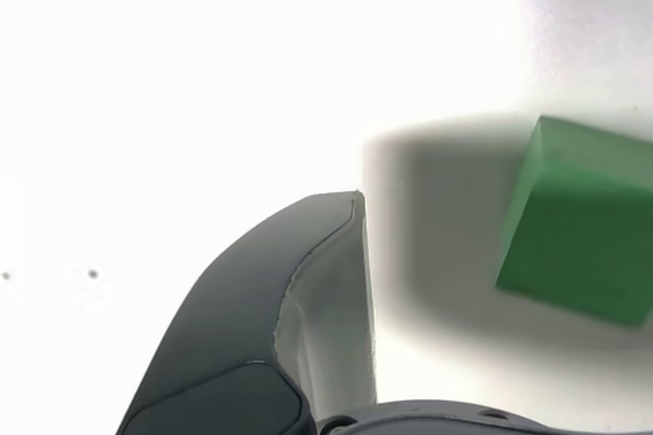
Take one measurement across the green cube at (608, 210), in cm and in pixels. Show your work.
Actual span ≈ 5.3 cm
Endpoints: (578, 310), (630, 138)
Span in pixels = √((630 - 578)² + (310 - 138)²) = 180 px
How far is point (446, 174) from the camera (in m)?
0.175
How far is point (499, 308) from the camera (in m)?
0.196
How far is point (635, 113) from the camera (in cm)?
15.0
